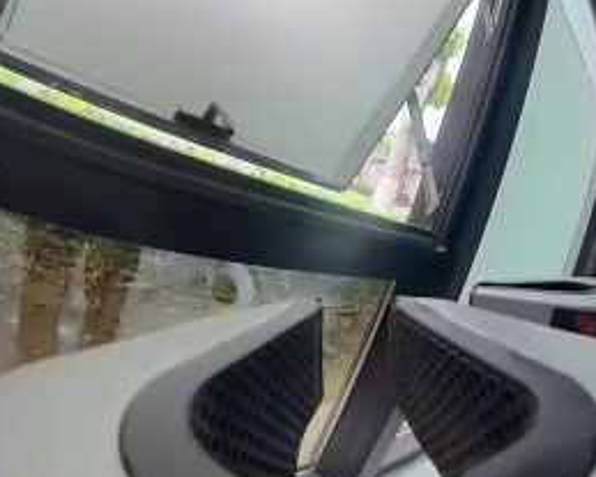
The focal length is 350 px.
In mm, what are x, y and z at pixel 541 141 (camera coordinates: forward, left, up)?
(1007, -858, 300)

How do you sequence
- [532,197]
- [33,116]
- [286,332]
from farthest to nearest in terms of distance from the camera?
[532,197] → [33,116] → [286,332]

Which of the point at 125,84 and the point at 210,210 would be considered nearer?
the point at 210,210

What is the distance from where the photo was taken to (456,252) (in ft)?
2.154

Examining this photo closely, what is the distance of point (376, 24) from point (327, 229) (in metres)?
0.494

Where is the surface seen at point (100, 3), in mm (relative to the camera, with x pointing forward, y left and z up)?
(446, 337, 349)

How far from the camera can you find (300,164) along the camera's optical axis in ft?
2.637

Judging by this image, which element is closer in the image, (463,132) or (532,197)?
(463,132)

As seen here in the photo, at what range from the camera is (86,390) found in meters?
0.064

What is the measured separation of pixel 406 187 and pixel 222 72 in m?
0.477

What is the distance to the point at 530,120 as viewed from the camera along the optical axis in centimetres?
90.8

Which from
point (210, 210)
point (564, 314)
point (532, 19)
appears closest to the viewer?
point (564, 314)

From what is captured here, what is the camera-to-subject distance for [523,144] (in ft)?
3.022

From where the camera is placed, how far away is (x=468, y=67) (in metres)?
0.647

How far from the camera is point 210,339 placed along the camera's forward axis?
8.6 centimetres

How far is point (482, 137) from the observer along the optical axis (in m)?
0.607

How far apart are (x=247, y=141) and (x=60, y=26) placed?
0.404m

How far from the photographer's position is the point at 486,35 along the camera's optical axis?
604mm

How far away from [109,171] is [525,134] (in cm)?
110.6

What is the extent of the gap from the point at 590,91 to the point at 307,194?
1.700 m

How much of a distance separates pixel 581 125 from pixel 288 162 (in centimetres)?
144.4

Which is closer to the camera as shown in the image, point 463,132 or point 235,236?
point 235,236

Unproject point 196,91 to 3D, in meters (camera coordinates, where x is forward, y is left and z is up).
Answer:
(0.601, 0.196, 0.263)
